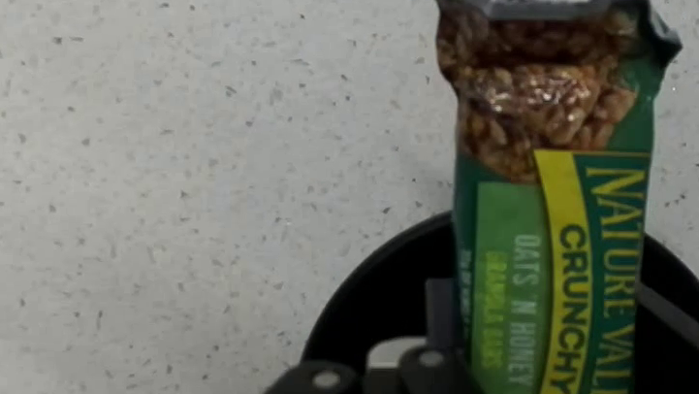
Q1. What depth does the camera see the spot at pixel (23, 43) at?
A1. Approximately 24.4 cm.

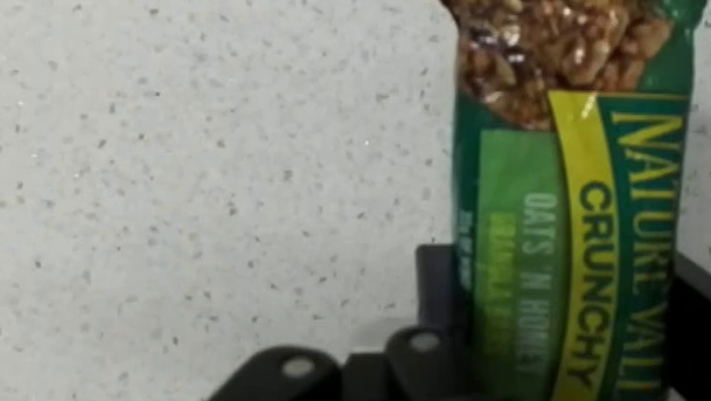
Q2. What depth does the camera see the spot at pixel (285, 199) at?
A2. Approximately 25.7 cm.

